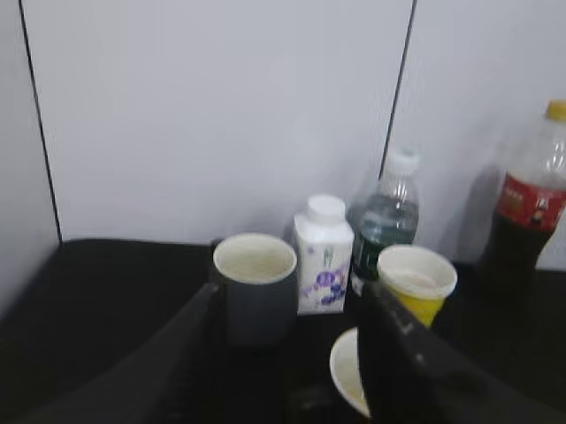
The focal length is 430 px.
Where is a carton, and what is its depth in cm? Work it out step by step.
Position in the image: (324, 253)
Edge pixels: (322, 195), (327, 312)
Size in the image = sqrt((327 - 322)**2 + (312 - 195)**2) = 117 px
Physical size ~ 12.7 cm
Distance = focal length * physical size / size in the image = 430 * 12.7 / 117 = 46.7 cm
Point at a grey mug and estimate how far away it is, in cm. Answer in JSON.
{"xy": [254, 287], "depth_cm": 37.8}
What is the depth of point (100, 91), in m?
0.50
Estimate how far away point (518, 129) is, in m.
0.51
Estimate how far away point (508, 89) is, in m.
0.49
